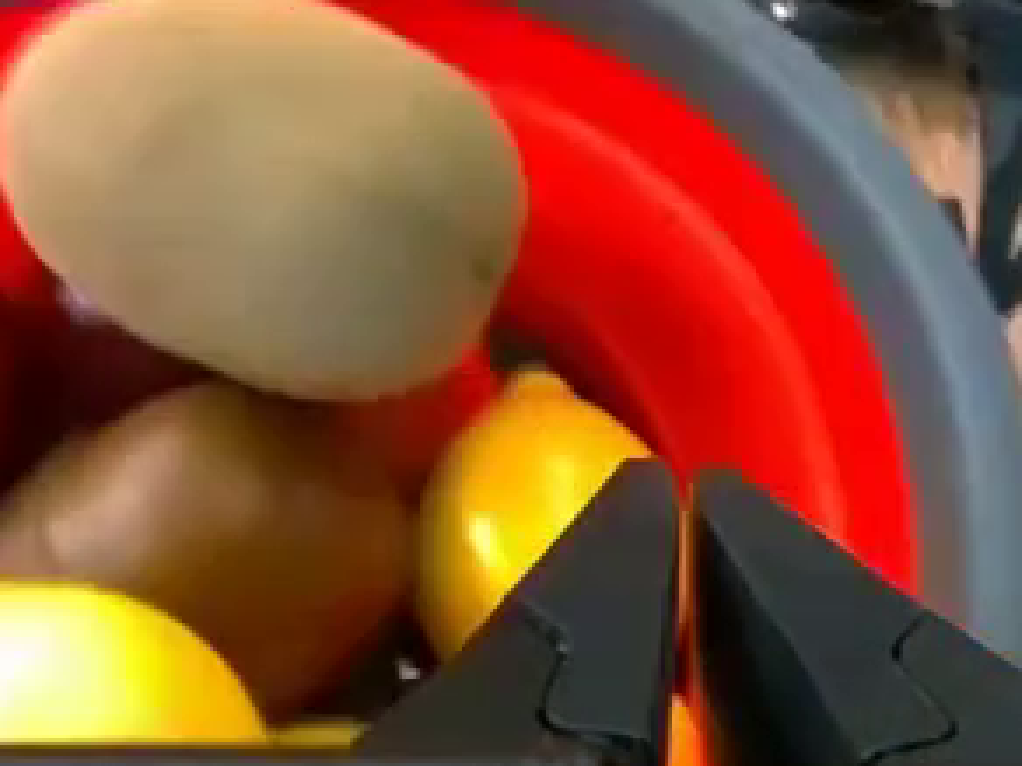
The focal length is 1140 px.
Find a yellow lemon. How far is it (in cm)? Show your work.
Position in the image: (540, 452)
Edge pixels: (418, 581), (590, 406)
Apparent span = sqrt((590 - 418)**2 + (581 - 406)**2) = 245 px
Real span ~ 3.7 cm
Distance = focal length * real span / apparent span = 1140 * 3.7 / 245 = 17.2 cm
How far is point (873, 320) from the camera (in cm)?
15.2
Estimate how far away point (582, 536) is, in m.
0.088
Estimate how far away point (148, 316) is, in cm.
14.1
